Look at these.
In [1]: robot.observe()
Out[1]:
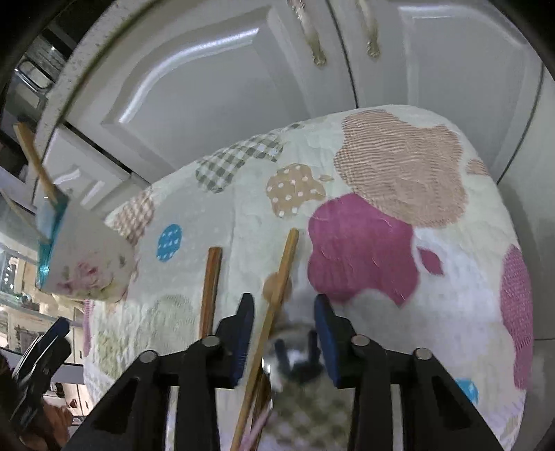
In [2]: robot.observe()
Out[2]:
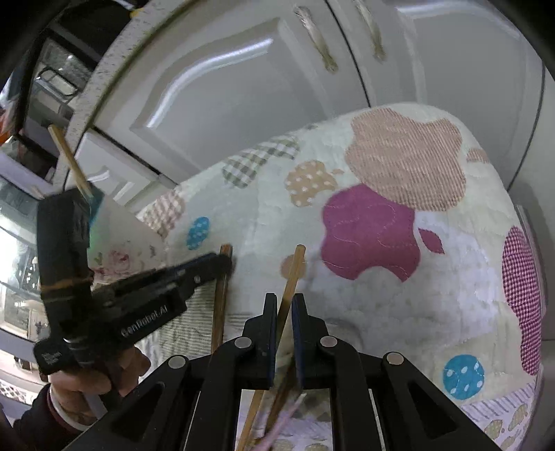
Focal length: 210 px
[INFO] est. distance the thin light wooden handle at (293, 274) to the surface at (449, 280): 10.9 cm
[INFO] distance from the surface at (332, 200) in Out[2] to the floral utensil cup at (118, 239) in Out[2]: 23.2 cm
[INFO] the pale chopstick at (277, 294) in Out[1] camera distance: 14.1 cm
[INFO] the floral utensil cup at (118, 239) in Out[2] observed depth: 19.6 cm
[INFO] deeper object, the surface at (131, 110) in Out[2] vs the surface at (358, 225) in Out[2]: the surface at (131, 110) in Out[2]
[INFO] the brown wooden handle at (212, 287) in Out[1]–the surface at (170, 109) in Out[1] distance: 27.6 cm
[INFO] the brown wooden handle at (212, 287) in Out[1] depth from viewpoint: 16.0 cm
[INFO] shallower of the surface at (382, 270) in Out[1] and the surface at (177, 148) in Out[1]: the surface at (382, 270) in Out[1]
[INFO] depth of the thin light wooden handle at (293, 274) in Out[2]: 15.3 cm
